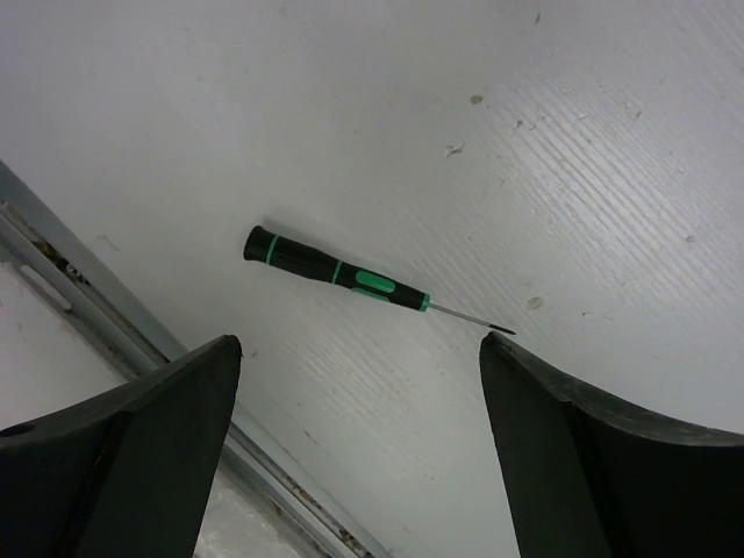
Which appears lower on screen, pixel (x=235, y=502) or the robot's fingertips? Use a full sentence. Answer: Pixel (x=235, y=502) is lower in the photo.
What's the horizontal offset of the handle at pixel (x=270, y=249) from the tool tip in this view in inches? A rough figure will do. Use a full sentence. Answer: The TCP must translate sideways to align with the handle, by 2 inches to the left.
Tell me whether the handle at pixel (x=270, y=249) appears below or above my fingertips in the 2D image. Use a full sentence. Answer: The handle at pixel (x=270, y=249) appears above the fingertips in the 2D image.
